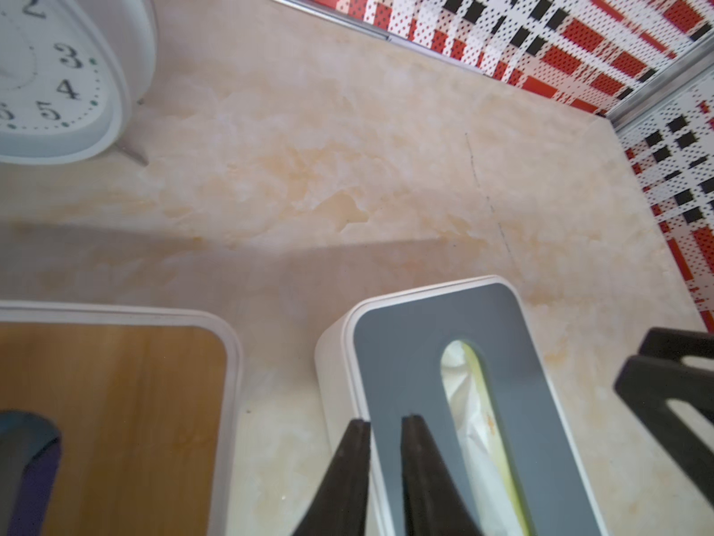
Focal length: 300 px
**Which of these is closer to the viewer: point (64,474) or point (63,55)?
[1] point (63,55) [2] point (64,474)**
2

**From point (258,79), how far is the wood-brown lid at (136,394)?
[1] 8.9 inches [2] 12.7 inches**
1

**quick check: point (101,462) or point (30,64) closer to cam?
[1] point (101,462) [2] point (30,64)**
1

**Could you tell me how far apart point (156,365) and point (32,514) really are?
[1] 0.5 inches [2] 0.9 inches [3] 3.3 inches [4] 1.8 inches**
4

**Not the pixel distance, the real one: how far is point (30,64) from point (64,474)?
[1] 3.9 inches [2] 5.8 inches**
2

